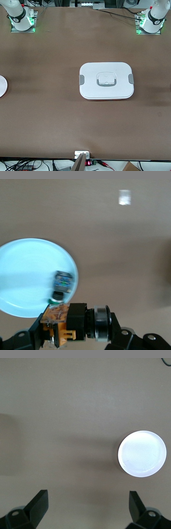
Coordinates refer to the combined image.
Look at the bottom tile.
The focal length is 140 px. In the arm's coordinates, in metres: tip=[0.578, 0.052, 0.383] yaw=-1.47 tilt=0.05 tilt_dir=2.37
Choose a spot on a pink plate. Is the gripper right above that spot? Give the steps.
Pink plate: at (142, 453)
Where the gripper would land: (99, 444)
Offset right in the picture ≈ 0.169 m
Offset up in the picture ≈ -0.037 m
Picture right, in the arm's axes = (cos(yaw), sin(yaw)) = (cos(-1.47), sin(-1.47)) = (0.101, -0.995)
Picture up, in the arm's axes = (-sin(yaw), cos(yaw)) = (0.995, 0.101)
Move = offset right * picture right + offset up * picture up = 0.169 * (0.101, -0.995) + (-0.037) * (0.995, 0.101) = (-0.020, -0.172) m
Goal = tip + move = (0.578, 0.052) + (-0.020, -0.172) = (0.558, -0.120) m
Distance to move = sqrt((-0.020)^2 + (-0.172)^2) = 0.173 m
Lined up (within 0.02 m)? 0.173 >= 0.02, so no
